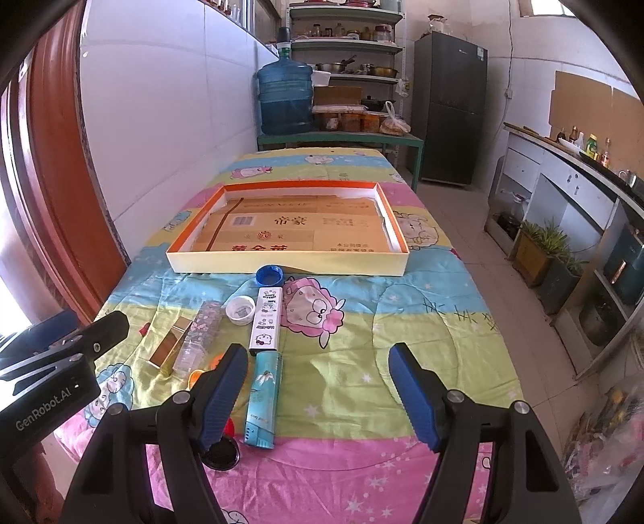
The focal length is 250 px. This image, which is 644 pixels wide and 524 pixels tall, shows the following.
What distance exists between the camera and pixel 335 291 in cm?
26.5

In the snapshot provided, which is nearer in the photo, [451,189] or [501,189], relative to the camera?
[501,189]

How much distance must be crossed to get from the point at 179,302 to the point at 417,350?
10.28 inches

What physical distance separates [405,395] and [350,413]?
98 millimetres

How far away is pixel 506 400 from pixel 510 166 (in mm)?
1501

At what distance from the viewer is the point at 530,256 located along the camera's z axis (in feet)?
3.076

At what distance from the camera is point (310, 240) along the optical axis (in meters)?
0.334

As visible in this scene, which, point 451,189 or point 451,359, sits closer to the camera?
point 451,359

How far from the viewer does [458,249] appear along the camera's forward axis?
1.221m

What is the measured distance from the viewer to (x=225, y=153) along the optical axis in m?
0.677

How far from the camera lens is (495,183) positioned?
131.9cm

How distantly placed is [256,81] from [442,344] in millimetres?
1279

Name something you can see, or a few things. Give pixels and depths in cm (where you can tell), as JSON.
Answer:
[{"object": "big water bottle", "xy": [284, 98]}, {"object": "dark fridge", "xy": [448, 109], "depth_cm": 149.2}, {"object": "counter", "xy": [563, 161]}]

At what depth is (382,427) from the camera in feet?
0.522

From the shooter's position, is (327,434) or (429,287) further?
(429,287)

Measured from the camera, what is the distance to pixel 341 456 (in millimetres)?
144

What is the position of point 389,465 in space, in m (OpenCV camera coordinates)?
(0.050, 0.131, 0.136)

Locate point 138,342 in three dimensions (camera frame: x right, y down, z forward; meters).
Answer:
(-0.197, 0.066, 0.211)
